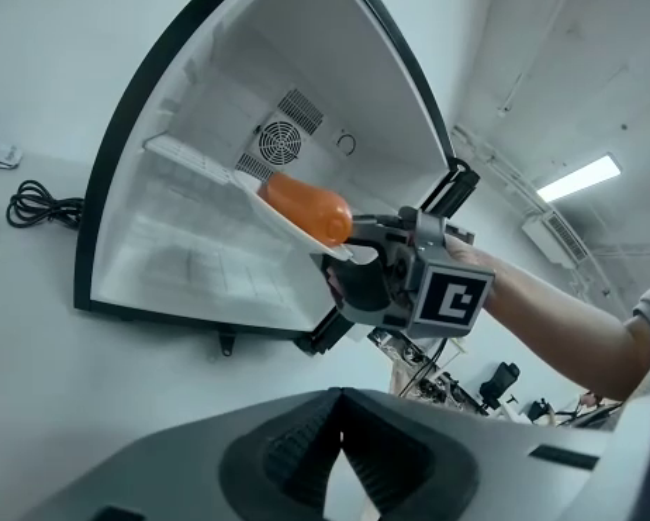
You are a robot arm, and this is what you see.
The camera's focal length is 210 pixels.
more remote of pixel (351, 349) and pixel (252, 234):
pixel (351, 349)
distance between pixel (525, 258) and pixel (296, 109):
4.178 m
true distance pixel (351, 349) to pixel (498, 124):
3.134 m
